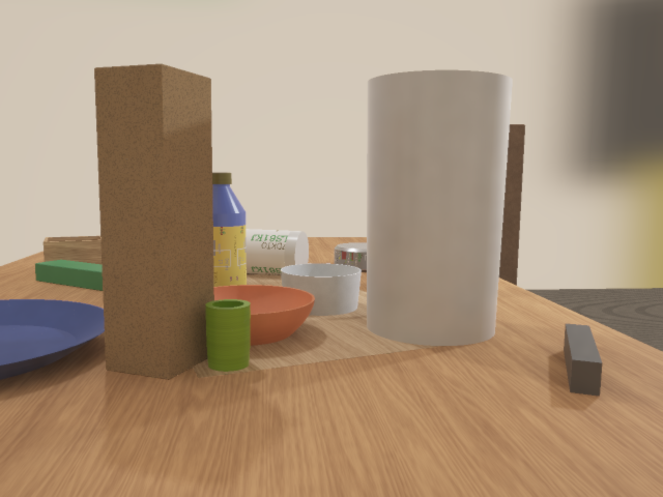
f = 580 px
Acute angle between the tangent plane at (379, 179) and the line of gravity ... 1°
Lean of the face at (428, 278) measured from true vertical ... 1°
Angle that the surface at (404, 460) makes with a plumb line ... 90°
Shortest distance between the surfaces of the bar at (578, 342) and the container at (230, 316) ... 9 in
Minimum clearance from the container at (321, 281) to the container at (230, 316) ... 6 in
